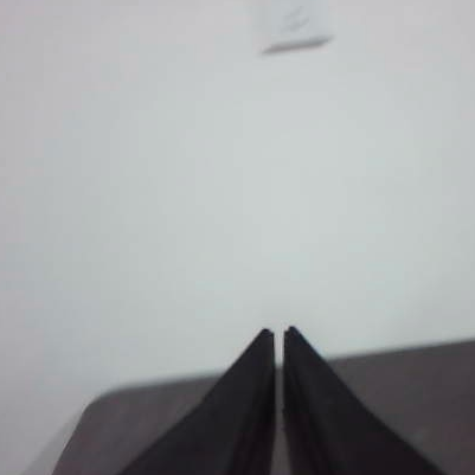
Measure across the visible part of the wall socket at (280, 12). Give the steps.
True span ≈ 10.2 cm
Endpoints: (252, 18), (326, 3)
Span in the image = sqrt((326 - 252)^2 + (18 - 3)^2) = 76 px
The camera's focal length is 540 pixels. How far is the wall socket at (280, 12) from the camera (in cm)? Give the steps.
Distance = focal length * true span / span in the image = 540 * 10.2 / 76 = 72.5 cm
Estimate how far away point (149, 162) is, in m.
0.731
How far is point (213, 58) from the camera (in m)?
0.715
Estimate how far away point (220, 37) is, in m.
0.710
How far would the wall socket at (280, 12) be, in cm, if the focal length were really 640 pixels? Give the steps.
Distance = focal length * true span / span in the image = 640 * 10.2 / 76 = 85.9 cm
